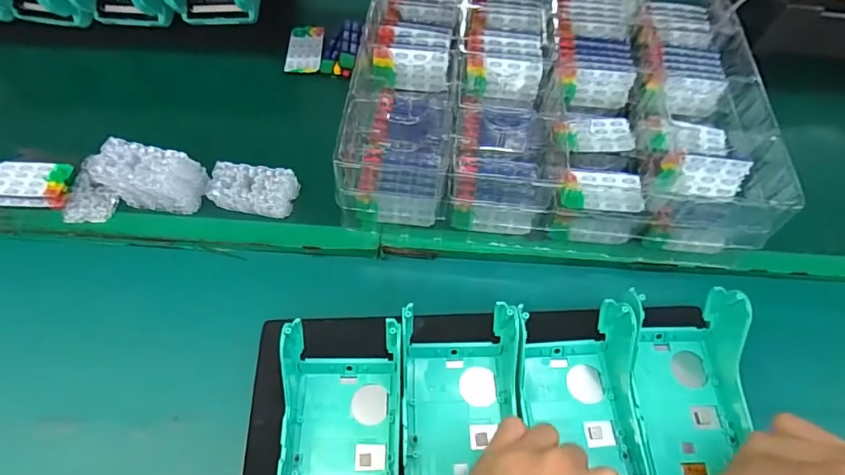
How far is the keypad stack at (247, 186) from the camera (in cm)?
40.5
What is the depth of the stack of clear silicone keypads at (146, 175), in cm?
39.4
